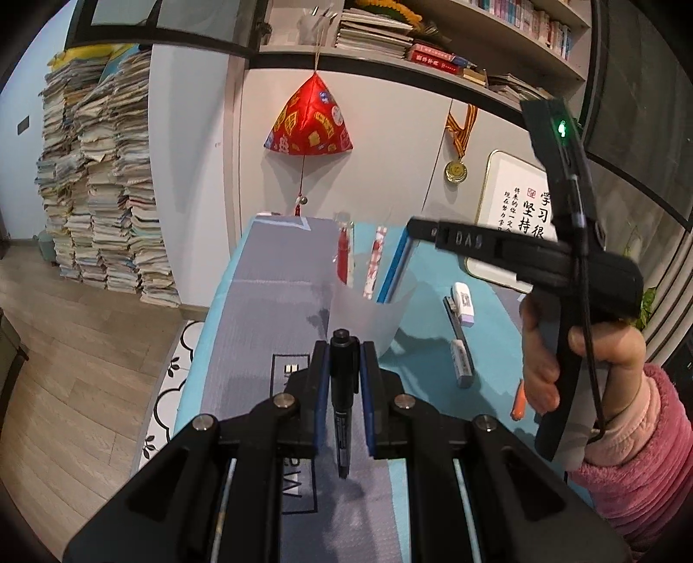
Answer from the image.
How far is the spot at x=453, y=66 from where the picture was taken? Measure in cm. Around 47.6 centimetres.
In terms of depth, which comes first from the camera: the spot at x=152, y=385 or the spot at x=372, y=483? The spot at x=372, y=483.
how far away is the spot at x=372, y=483 from the spot at x=324, y=175
Measure in cm. Around 66.2 centimetres.
Please report the distance between the lens and the spot at x=324, y=175. Measure in cm. Around 65.5 centimetres.
the spot at x=237, y=337 vs the spot at x=286, y=248, which is further away The spot at x=286, y=248.
So how far away from us is the spot at x=254, y=346 in this picture? Measure in cm. Around 26.7 centimetres.
Q: distance between the spot at x=152, y=385 and the spot at x=237, y=337? Measure in cm. Around 69.2 centimetres.
